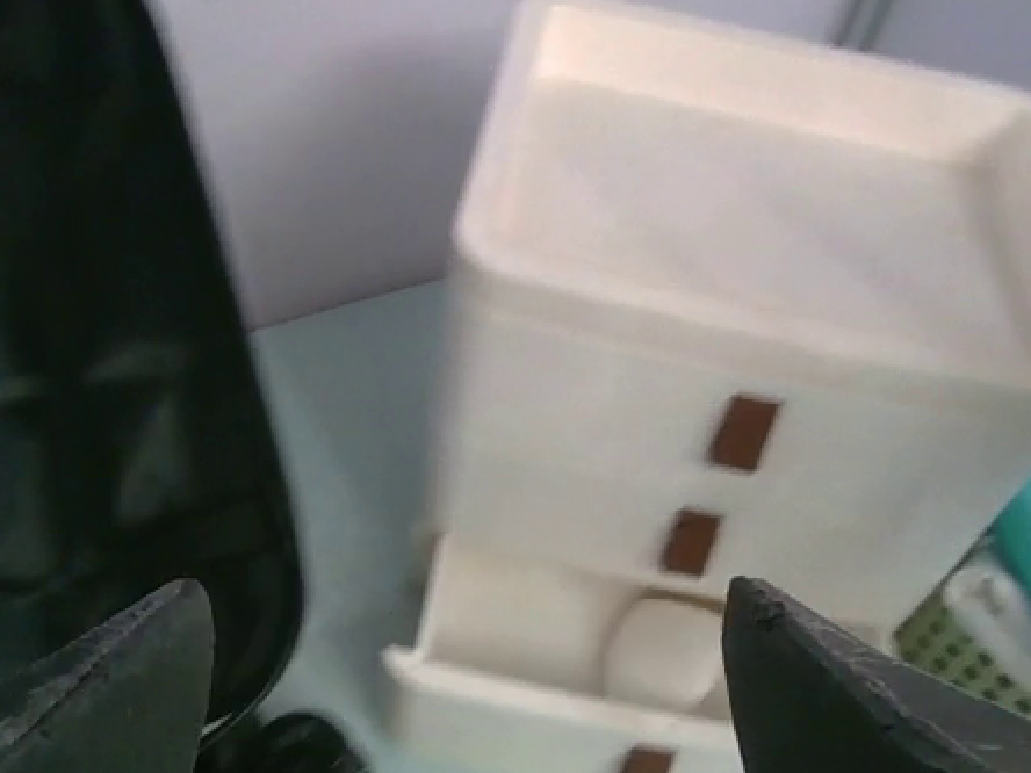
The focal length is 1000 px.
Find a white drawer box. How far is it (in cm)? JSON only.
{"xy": [781, 224], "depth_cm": 45.5}
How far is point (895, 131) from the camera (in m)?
0.506
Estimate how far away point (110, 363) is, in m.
0.486
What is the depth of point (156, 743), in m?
0.123
